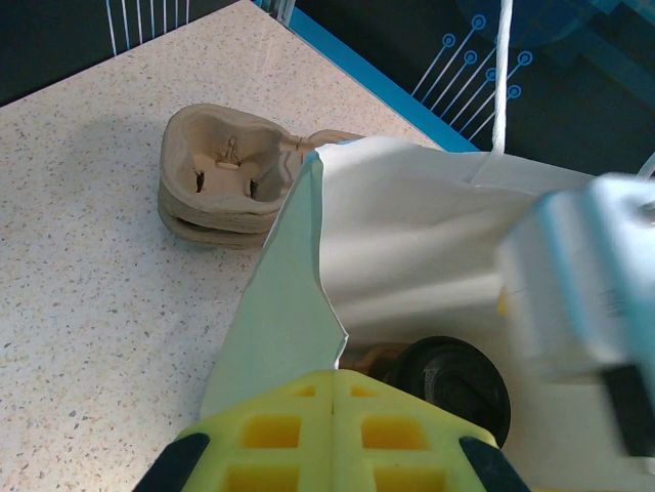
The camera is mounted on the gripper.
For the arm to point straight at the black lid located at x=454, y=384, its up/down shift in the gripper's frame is 14.0 centimetres down.
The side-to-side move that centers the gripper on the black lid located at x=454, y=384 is 8.5 centimetres to the right.
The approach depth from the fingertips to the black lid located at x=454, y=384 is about 13.7 centimetres.
